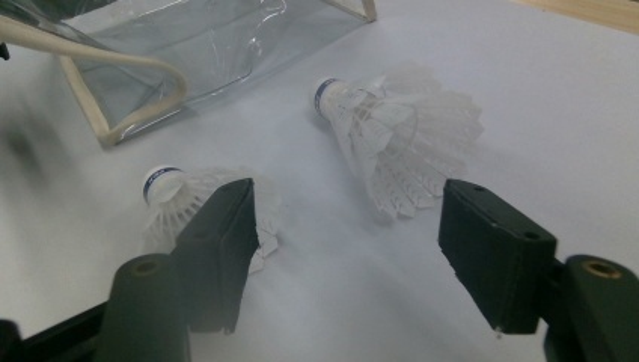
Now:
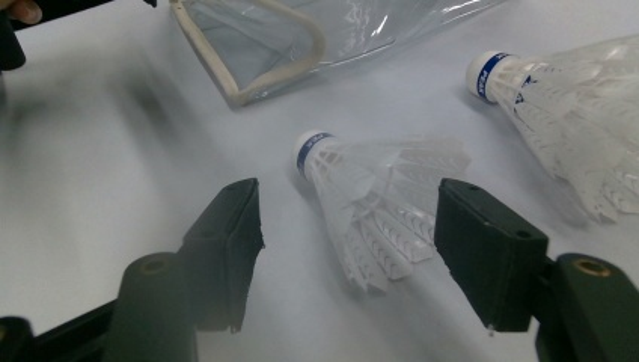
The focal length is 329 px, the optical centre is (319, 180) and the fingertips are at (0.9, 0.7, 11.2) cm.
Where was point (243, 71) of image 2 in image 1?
[118, 109]
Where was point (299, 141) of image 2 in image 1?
[145, 177]
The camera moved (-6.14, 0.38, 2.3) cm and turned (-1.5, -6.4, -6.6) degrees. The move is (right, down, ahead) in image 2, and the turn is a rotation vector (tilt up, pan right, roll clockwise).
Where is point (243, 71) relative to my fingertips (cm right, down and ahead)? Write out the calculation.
Match in image 1: (118, 109)
Lens distortion: small
Corrected for the turn = (118, 109) rotated by (1.5, 6.4, 6.6) degrees = (173, 85)
Shift in x = 173 - 243 = -70 px
Pixels from centre = 173 - 319 = -146 px
Depth = (focal length · move right - pixels from centre · move ahead) / shift = (329 · (-6.14) - (-146) · 2.3) / (-70) = (-2020.06 - (-335.8)) / (-70) = -1684.26 / (-70) = 24.1 cm
Right of the camera = (x - centre x) · depth / focal length = (243 - 319) · 24.1 / 329 = -5.6 cm
Down from the camera = (y - centre y) · depth / focal length = (71 - 180) · 24.1 / 329 = -8.0 cm
Offset = (right, down, depth) - fingertips = (-5.6, -8.0, 24.1) - (0.9, 0.7, 11.2) = (-6.5, -8.7, 12.9) cm
Would the fingertips close on that exact spot? no
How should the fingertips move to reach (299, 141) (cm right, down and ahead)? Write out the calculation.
Match in image 1: (145, 177)
Lens distortion: small
Corrected for the turn = (145, 177) rotated by (1.5, 6.4, 6.6) degrees = (191, 152)
Shift in x = 191 - 299 = -108 px
Pixels from centre = 191 - 319 = -128 px
Depth = (focal length · move right - pixels from centre · move ahead) / shift = (329 · (-6.14) - (-128) · 2.3) / (-108) = (-2020.06 - (-294.4)) / (-108) = -1725.66 / (-108) = 16.0 cm
Right of the camera = (x - centre x) · depth / focal length = (299 - 319) · 16.0 / 329 = -1.0 cm
Down from the camera = (y - centre y) · depth / focal length = (141 - 180) · 16.0 / 329 = -1.9 cm
Offset = (right, down, depth) - fingertips = (-1.0, -1.9, 16.0) - (0.9, 0.7, 11.2) = (-1.9, -2.6, 4.8) cm
Would the fingertips close on that exact spot? no
